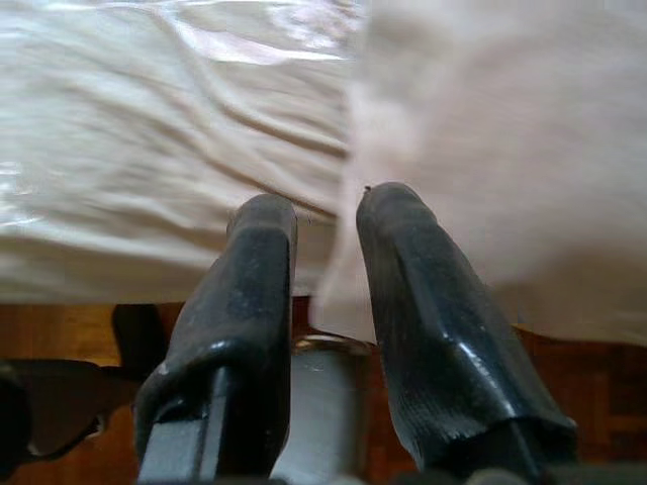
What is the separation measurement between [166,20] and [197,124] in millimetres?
61

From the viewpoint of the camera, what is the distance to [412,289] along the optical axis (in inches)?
2.41

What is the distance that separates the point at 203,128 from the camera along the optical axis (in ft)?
0.725

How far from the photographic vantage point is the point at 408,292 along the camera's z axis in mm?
62

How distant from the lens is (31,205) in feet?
0.742

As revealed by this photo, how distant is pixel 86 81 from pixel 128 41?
3.3cm

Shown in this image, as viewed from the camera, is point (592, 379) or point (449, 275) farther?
point (592, 379)

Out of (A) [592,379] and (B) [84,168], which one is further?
(A) [592,379]

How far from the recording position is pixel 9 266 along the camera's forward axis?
0.235 meters

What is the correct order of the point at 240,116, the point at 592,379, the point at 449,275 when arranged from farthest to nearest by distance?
the point at 592,379
the point at 240,116
the point at 449,275

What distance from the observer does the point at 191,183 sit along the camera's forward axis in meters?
0.223

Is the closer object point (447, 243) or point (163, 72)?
point (447, 243)

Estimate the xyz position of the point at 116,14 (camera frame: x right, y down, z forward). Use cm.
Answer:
(-11.6, -12.5, 22.3)

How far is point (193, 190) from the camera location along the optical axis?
223 millimetres

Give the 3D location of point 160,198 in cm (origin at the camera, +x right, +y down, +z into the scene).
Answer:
(-9.1, -2.2, 22.5)

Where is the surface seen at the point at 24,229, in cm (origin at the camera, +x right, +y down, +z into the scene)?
(-17.1, -0.5, 22.8)

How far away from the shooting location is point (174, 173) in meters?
0.223

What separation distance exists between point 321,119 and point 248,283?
17.0 centimetres

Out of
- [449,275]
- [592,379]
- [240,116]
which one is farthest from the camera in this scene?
[592,379]

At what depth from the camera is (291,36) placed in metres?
0.215

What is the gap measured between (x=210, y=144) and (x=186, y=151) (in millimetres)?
14

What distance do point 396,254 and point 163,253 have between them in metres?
0.194
